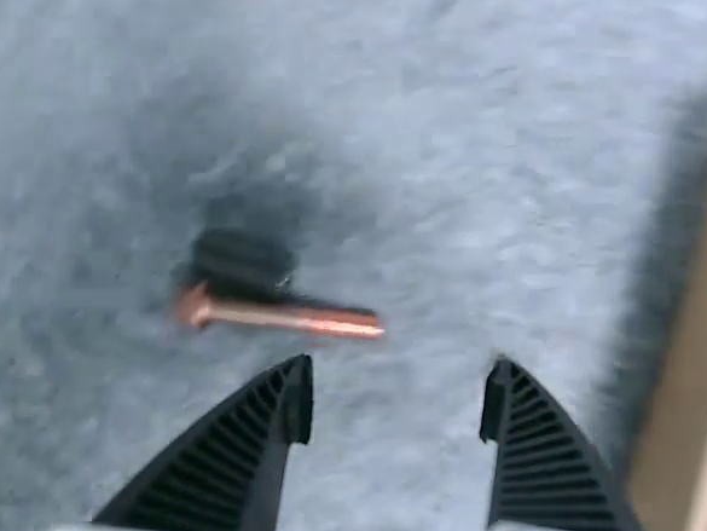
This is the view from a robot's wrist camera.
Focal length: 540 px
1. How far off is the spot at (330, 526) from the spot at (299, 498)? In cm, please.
1.4
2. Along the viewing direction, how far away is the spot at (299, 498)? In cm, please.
18.9
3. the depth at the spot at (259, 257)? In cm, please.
19.5
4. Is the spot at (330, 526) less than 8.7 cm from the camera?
nope
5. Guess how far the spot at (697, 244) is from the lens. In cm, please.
20.8
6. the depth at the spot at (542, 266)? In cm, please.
20.8
